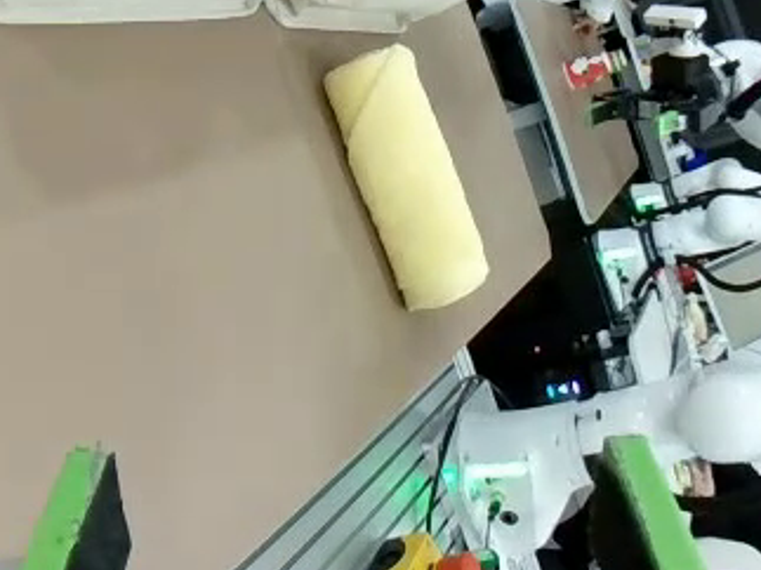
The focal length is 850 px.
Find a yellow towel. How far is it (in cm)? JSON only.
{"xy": [406, 175], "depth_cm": 66.8}
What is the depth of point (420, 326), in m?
0.73
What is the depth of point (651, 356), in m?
2.22
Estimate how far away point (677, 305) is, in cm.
269.2
